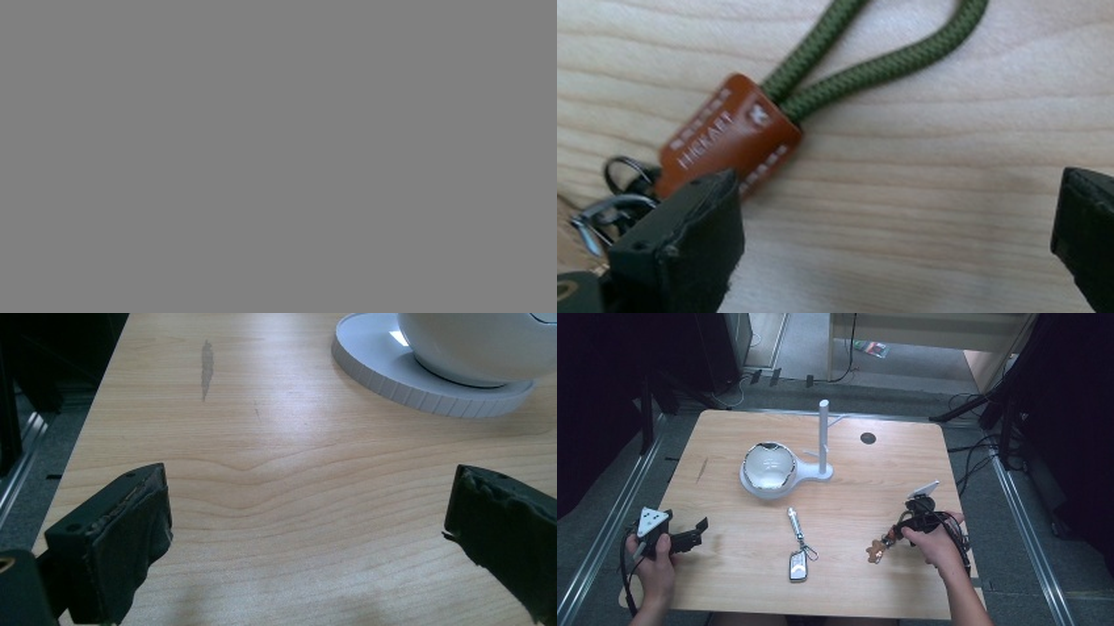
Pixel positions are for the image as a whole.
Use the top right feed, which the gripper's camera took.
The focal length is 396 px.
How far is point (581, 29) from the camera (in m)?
0.105
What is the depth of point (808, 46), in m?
0.100
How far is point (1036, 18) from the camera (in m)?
0.110
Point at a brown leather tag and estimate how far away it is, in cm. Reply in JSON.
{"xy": [728, 137], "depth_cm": 10.0}
